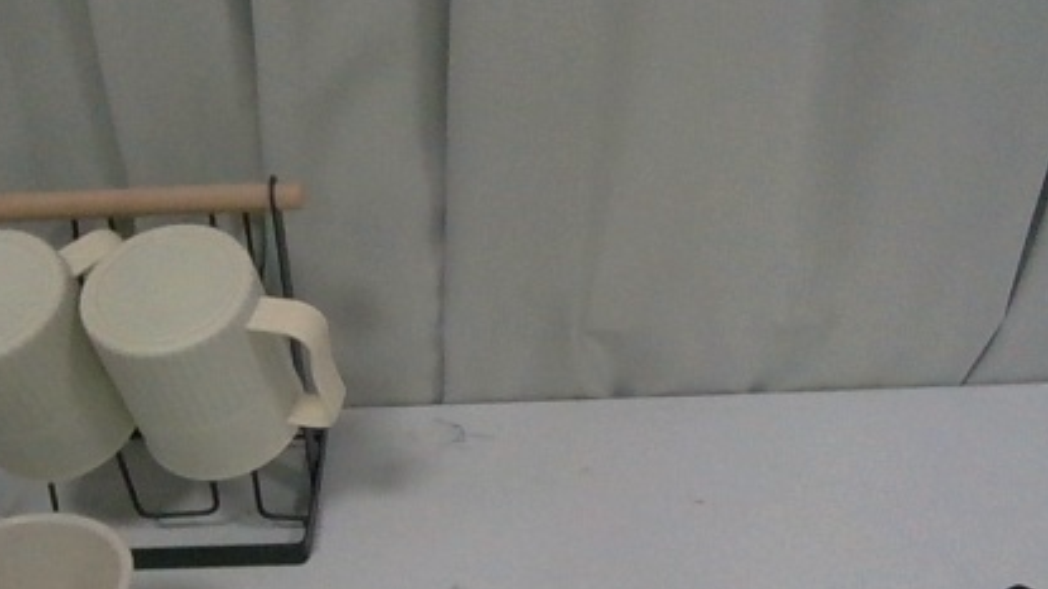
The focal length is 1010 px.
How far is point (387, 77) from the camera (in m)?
0.498
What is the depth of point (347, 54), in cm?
48.8
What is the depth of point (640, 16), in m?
0.478
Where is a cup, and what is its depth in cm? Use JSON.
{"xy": [185, 329], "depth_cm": 40.8}
